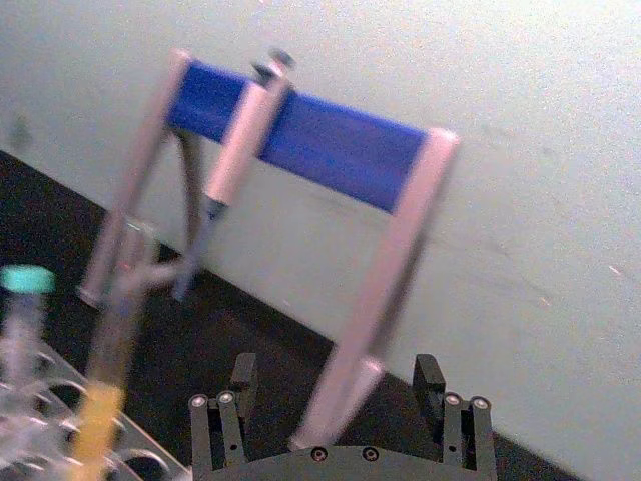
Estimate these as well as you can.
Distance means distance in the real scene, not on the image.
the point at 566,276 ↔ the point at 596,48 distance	20 centimeters
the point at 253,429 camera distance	34 centimeters
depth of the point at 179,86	40 centimeters
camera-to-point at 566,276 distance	37 centimeters
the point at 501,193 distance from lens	39 centimeters
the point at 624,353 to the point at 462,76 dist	30 centimeters
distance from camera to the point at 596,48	33 centimeters
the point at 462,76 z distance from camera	38 centimeters
